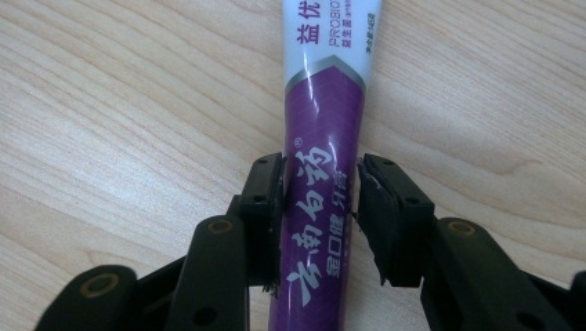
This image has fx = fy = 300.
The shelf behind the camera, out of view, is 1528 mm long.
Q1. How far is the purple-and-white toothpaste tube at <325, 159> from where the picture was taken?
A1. roughly 10.4 cm

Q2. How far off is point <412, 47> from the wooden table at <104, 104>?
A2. roughly 13.7 cm

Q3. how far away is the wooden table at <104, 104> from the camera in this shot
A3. roughly 13.1 cm

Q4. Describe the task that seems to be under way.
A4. The gripper seems to be grasping a tube of toothpaste on a wooden surface.

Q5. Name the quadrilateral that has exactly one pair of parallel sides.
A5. A quadrilateral with exactly one pair of parallel sides is called a trapezoid, or a trapezium in British English.

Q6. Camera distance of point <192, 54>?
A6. roughly 13.0 cm

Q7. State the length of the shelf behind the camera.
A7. 1528 mm.

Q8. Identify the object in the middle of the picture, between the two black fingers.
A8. It is a purple and white tube of toothpaste with Chinese writing on it.

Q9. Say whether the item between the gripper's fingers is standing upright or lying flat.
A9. Lying flat.

